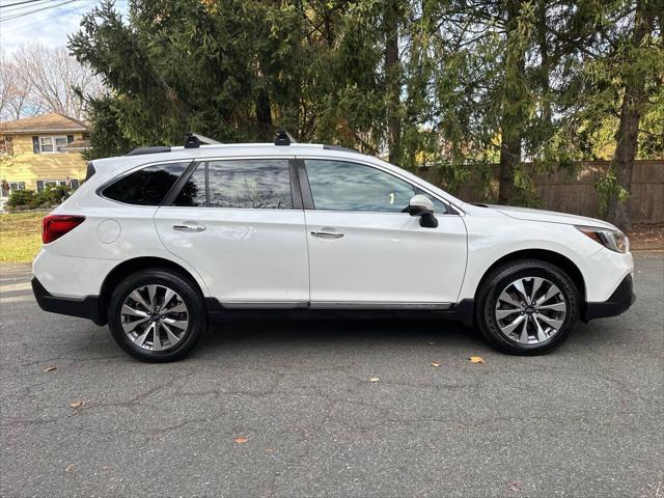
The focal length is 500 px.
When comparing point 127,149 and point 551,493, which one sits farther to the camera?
point 127,149

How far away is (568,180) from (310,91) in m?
5.36

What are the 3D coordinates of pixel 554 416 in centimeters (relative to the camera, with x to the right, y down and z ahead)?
(144, 108, 325)

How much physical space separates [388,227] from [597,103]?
6253 millimetres

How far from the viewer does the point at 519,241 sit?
4141 millimetres

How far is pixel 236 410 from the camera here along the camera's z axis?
3.41 m

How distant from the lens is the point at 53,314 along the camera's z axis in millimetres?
6016

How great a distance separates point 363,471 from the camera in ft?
8.84

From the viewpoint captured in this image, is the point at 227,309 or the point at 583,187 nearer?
the point at 227,309

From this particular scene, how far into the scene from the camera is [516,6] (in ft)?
30.2

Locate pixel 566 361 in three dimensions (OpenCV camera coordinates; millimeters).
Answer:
(1942, 930, 4160)

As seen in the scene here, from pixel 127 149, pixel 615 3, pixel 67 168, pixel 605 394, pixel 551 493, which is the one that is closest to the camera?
pixel 551 493

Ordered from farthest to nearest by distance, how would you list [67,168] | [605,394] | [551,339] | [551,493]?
[67,168]
[551,339]
[605,394]
[551,493]

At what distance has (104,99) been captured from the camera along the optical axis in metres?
11.3

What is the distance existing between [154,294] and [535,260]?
3.19m

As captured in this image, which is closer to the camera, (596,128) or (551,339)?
(551,339)

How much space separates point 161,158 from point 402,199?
2099mm

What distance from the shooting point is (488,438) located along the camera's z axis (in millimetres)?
3006

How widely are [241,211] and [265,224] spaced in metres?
0.25

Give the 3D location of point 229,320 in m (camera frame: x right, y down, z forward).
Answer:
(-0.87, 0.61, 4.30)

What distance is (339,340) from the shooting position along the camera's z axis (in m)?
4.75

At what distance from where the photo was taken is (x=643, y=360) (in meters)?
4.17

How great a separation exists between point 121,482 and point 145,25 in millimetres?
8235
